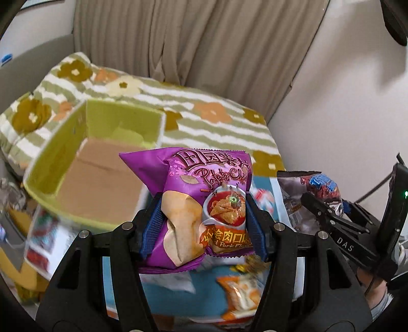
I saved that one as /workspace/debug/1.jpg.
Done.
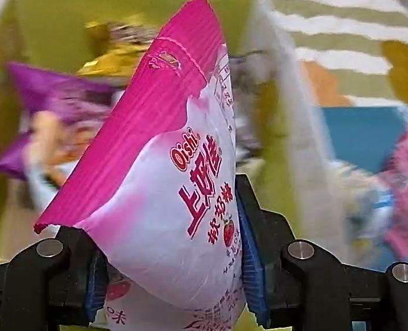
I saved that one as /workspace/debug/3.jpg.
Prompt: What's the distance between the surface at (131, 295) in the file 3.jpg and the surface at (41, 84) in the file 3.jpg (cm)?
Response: 22.8

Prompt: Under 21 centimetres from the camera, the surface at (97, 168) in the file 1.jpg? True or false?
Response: False

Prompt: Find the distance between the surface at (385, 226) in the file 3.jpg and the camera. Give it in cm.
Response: 29.4

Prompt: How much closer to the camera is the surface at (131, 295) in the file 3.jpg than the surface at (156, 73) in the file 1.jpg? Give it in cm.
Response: 104.6

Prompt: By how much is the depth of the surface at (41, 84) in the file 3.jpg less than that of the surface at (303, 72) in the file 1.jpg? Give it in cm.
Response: 77.3

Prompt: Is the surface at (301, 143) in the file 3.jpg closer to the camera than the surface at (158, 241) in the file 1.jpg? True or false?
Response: False

